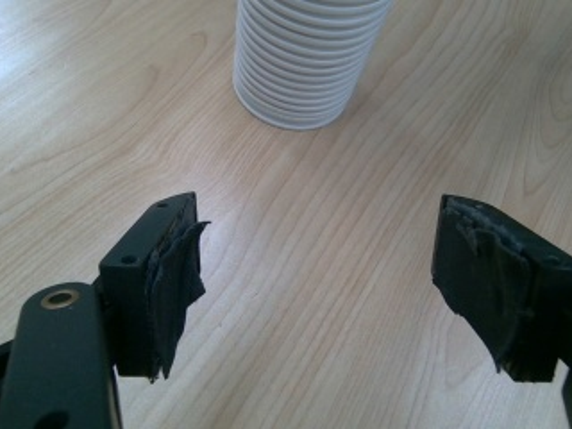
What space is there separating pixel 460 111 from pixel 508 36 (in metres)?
0.103

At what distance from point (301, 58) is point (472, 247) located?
0.127 meters

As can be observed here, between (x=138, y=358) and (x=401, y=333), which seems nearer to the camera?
(x=138, y=358)

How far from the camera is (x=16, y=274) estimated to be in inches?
6.46

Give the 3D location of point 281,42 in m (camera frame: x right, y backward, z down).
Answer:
(-0.002, -0.176, -0.079)

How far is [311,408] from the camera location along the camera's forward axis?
16.1 cm

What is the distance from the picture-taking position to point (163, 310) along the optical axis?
0.078 m

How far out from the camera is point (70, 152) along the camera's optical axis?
0.638 ft

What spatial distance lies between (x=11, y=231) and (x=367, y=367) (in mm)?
171

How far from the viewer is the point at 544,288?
0.237 ft

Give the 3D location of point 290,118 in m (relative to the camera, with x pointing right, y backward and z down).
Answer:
(0.002, -0.217, -0.053)

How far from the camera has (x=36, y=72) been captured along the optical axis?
213 millimetres

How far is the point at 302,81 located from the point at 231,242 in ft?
0.286

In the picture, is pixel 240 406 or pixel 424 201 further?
pixel 424 201

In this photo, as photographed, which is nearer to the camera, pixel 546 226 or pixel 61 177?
pixel 61 177

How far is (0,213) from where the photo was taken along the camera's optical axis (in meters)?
0.175

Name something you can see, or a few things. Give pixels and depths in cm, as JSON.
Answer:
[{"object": "ribbed cylinder", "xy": [302, 58], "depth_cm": 18.1}]

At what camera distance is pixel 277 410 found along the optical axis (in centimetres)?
15.8
